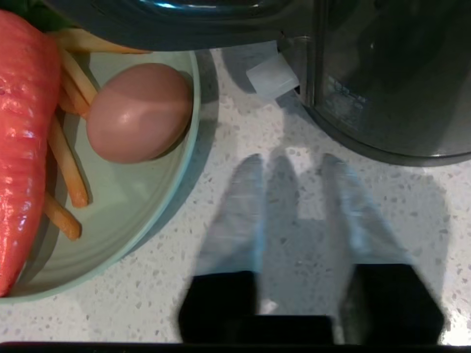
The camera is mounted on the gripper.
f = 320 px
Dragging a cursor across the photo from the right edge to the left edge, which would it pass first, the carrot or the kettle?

the kettle

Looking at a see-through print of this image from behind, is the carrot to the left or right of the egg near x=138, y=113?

right

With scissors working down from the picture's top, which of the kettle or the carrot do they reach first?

the kettle

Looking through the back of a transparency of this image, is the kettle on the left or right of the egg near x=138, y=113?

left

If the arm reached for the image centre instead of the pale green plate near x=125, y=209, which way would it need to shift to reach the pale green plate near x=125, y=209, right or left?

left

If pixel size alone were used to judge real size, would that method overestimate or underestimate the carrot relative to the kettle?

underestimate

